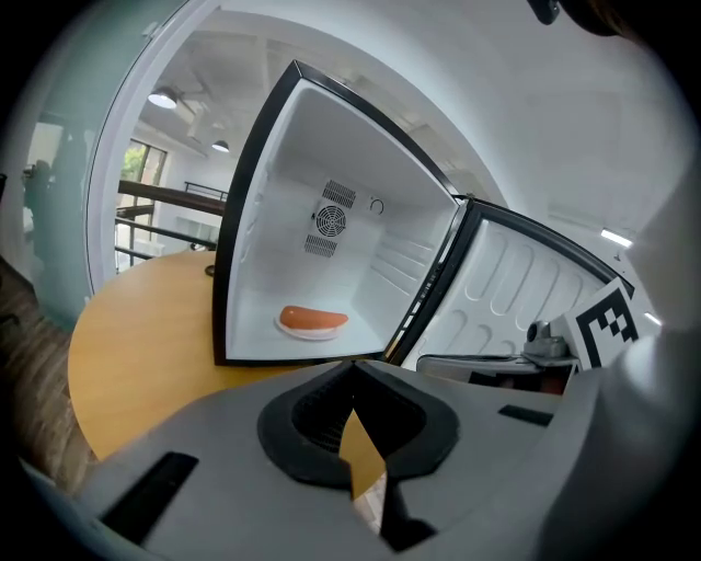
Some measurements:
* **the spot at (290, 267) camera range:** 17.2 inches
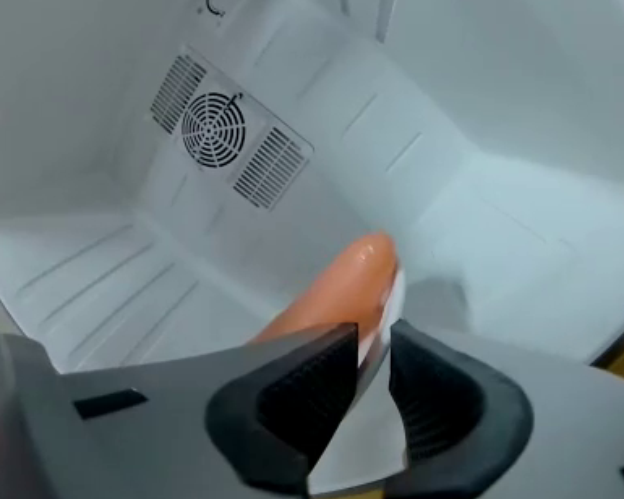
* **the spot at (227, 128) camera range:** 9.9 inches
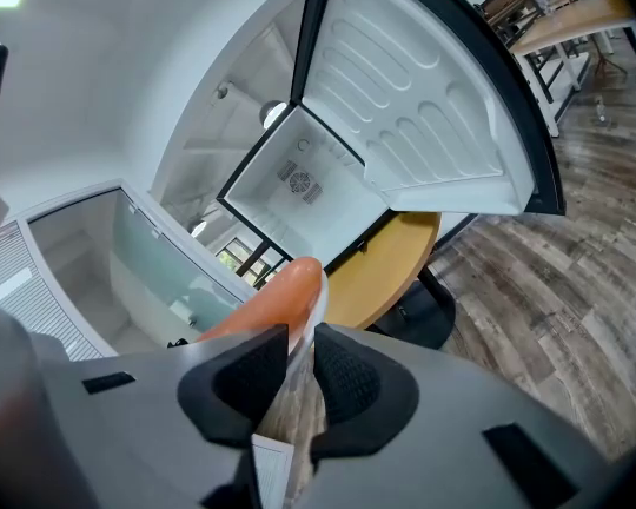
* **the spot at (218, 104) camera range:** 85.6 inches
